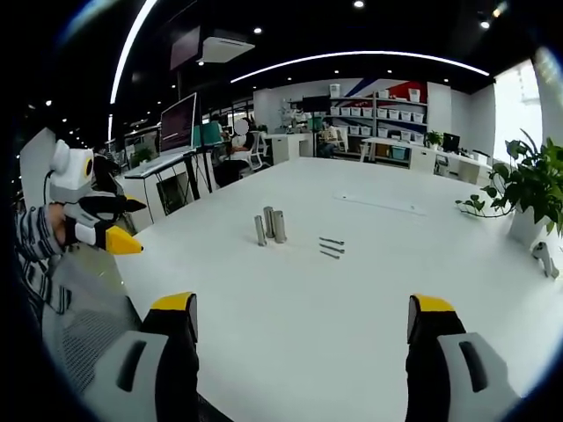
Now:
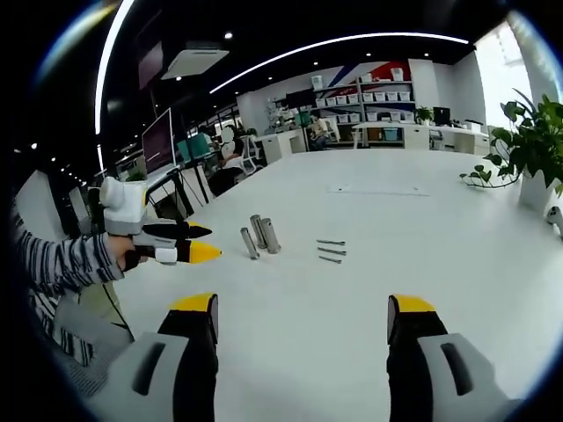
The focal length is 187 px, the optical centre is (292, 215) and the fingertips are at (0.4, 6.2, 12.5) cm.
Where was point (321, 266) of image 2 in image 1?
[323, 261]
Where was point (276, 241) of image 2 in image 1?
[284, 232]
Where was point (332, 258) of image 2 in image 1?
[332, 254]
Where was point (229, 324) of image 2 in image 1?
[234, 303]
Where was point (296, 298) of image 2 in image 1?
[297, 283]
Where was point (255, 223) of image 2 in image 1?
[267, 214]
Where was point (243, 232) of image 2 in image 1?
[256, 219]
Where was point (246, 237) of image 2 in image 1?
[258, 224]
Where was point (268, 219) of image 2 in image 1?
[281, 211]
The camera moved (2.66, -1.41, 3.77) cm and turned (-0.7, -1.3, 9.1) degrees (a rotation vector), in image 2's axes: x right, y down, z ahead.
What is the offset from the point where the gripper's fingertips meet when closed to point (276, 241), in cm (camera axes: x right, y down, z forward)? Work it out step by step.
Same point in image 1: (284, 232)
Lens distortion: small
Corrected for the turn = (284, 232) rotated by (0.7, 1.3, -9.1) degrees = (291, 230)
Disparity in x = 291 - 276 = 15 px
Pixels from centre = 291 - 292 = -1 px
Depth = (focal length * move right - pixels from centre * move ahead) / disparity = (187 * 2.66 - (-1) * 3.77) / 15 = (497.42 - (-3.77)) / 15 = 501.19 / 15 = 33.4 cm
Right of the camera = (x - centre x) * depth / focal length = (276 - 292) * 33.4 / 187 = -2.9 cm
Down from the camera = (y - centre y) * depth / focal length = (241 - 215) * 33.4 / 187 = 4.6 cm
Offset = (right, down, depth) - fingertips = (-2.9, 4.6, 33.4) - (0.4, 6.2, 12.5) = (-3.3, -1.6, 20.9) cm
Would closing now pinch that exact spot? no
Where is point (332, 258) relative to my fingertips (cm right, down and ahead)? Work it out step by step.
Same point in image 1: (332, 254)
Lens distortion: too large to triangulate
Depth ≈ 28.5 cm
Right of the camera ≈ 6.3 cm
Down from the camera ≈ 6.9 cm
Offset = (right, down, depth) - fingertips = (6.3, 6.9, 28.5) - (0.4, 6.2, 12.5) = (5.9, 0.7, 16.0) cm
Would closing now pinch that exact spot? no
